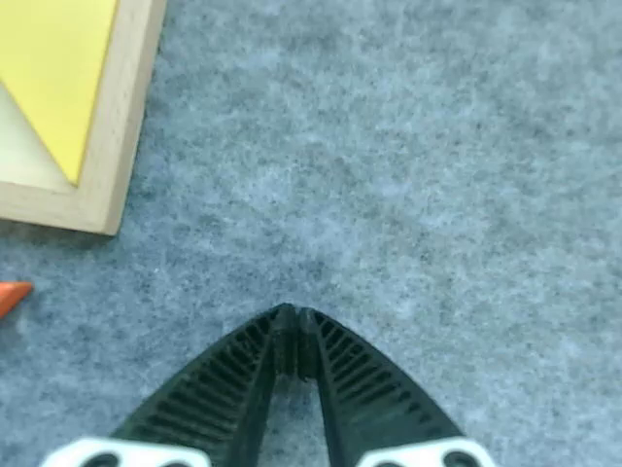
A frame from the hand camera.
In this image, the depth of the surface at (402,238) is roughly 0.12 metres.
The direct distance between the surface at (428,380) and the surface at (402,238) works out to 0.04 metres.
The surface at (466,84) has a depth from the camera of 0.13 metres.
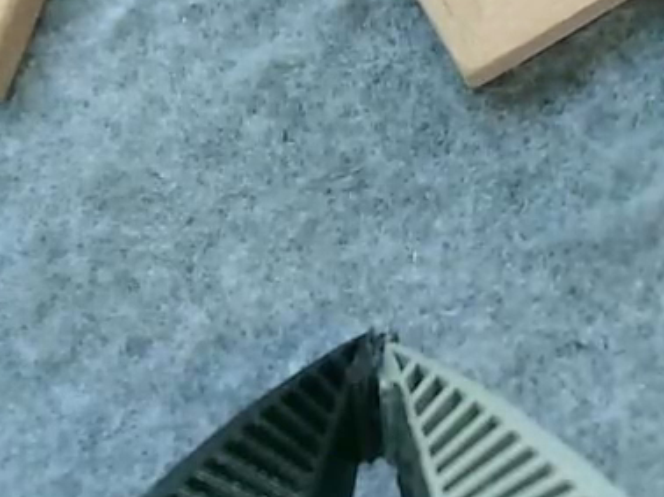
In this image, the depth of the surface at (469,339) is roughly 0.13 metres.
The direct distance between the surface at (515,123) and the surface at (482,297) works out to 0.03 metres.
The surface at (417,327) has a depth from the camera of 0.13 metres.
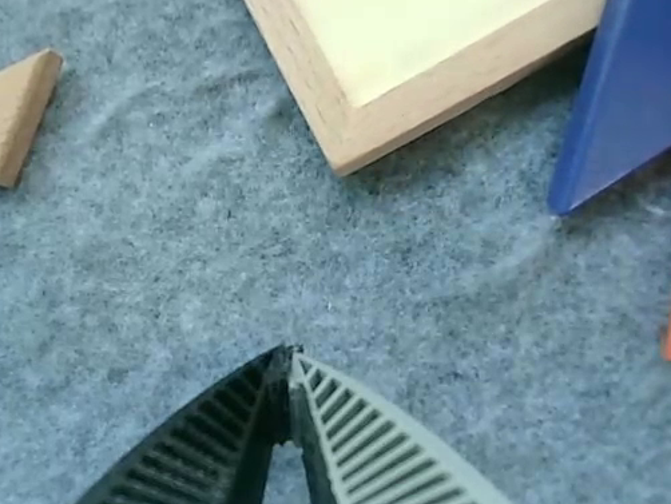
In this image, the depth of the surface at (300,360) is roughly 0.12 metres.
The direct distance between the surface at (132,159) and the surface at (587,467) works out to 0.12 metres.
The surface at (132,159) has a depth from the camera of 0.14 metres.
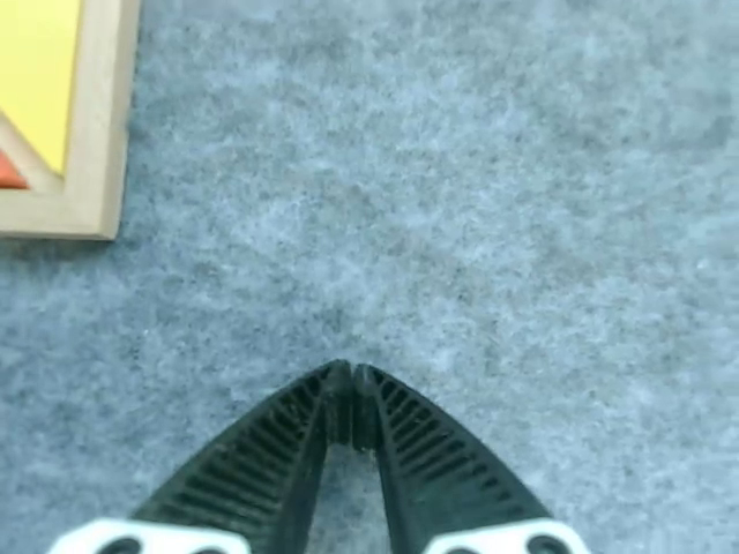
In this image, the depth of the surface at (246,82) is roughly 0.13 metres.
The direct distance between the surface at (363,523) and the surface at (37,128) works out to 0.11 metres.
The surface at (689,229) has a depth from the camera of 0.12 metres.
